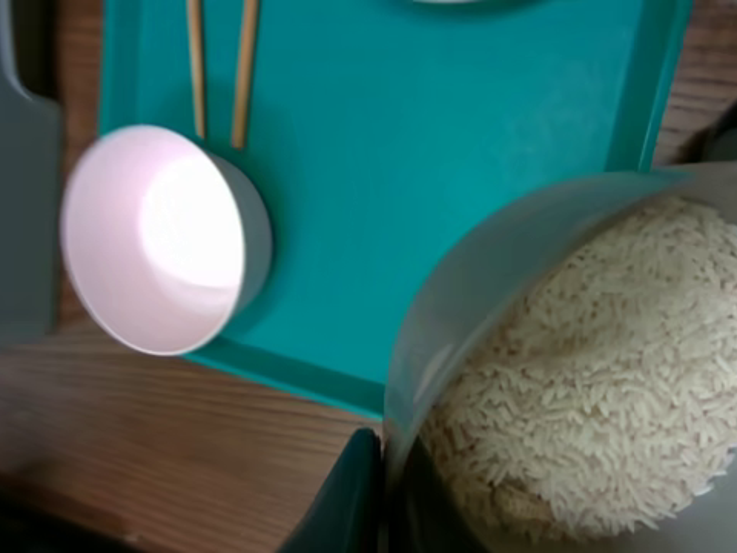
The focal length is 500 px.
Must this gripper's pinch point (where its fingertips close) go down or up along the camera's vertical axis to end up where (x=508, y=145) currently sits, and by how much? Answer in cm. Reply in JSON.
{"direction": "up", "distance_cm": 9.8}

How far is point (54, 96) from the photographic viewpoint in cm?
33.3

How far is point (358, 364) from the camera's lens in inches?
11.18

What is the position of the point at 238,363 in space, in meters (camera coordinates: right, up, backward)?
(-0.076, -0.051, -0.297)

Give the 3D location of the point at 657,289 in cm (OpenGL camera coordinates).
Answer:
(7.3, -0.3, -12.3)

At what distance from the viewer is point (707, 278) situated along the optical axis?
0.12 meters

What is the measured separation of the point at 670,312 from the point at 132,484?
1.229 ft

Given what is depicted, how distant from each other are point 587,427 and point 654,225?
2.13 inches

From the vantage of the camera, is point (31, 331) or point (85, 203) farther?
point (31, 331)

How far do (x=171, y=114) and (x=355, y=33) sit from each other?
0.12m

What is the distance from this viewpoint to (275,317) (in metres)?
0.30

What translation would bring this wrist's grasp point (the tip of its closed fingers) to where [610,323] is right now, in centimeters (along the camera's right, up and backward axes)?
(5.9, 2.3, -3.0)

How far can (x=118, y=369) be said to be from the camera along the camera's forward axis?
35.3 cm

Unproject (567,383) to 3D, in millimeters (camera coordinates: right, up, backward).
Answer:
(51, -27, -125)

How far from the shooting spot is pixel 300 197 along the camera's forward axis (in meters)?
0.28

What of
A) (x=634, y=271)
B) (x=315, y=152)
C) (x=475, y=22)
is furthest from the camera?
(x=315, y=152)

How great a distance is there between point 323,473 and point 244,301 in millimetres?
123

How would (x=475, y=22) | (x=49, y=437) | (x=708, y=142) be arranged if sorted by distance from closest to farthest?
(x=708, y=142), (x=475, y=22), (x=49, y=437)

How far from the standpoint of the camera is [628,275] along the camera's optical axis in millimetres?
123

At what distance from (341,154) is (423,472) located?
0.22m

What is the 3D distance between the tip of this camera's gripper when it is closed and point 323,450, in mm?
224

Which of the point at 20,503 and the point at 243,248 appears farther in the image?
the point at 20,503

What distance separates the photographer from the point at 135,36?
0.30 metres

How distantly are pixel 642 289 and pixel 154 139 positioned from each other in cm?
23.7

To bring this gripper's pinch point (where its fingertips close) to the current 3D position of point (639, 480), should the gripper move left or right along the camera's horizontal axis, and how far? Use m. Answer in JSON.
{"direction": "right", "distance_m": 0.070}

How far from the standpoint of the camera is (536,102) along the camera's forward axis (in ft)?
0.76

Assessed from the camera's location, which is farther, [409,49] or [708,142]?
[409,49]
